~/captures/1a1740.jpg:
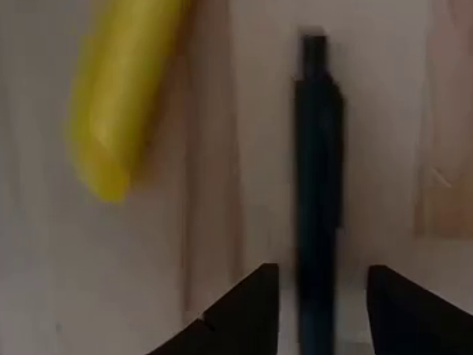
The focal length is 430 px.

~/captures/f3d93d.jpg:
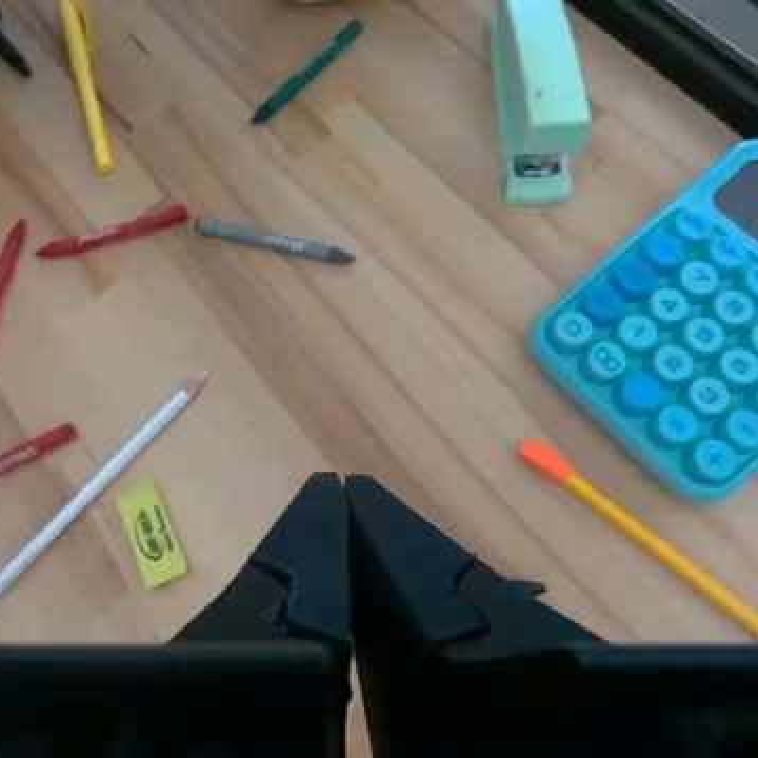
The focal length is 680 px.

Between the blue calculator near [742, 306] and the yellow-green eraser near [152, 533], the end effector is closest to the yellow-green eraser.
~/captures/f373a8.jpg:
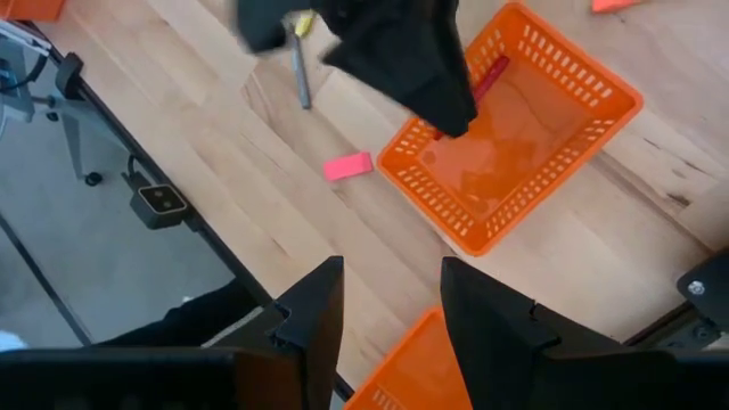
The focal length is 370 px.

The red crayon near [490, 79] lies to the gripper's right.
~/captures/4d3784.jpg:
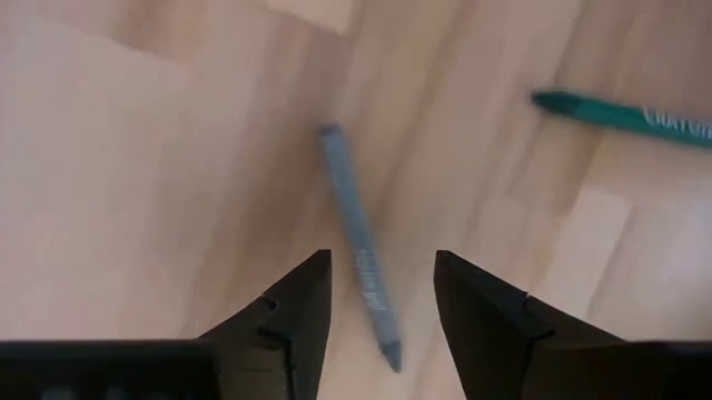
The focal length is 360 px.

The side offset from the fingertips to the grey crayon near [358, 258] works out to 0.9 centimetres left.
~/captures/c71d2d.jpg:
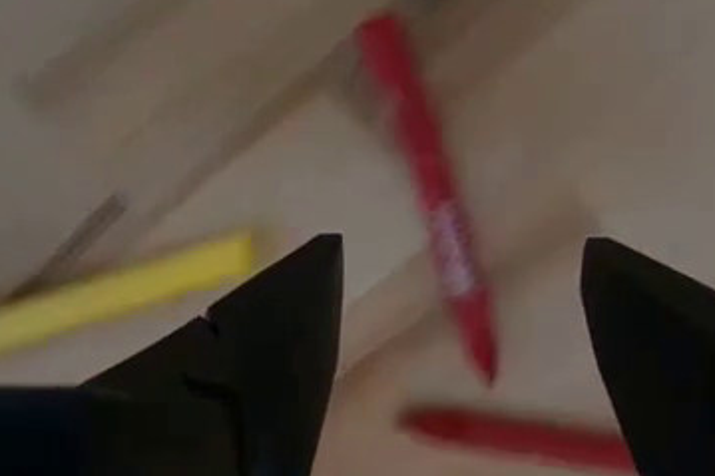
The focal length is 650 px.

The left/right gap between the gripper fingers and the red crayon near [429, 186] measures 0.7 centimetres left.
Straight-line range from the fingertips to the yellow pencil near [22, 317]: 10.2 centimetres.
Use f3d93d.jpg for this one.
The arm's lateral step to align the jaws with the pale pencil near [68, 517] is 11.4 centimetres left.
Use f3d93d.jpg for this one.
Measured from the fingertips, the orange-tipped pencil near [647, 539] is 24.3 centimetres away.
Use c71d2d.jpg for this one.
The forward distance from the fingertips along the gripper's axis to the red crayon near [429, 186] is 2.7 centimetres.
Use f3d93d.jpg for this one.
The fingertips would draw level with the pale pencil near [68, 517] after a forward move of 19.1 centimetres.
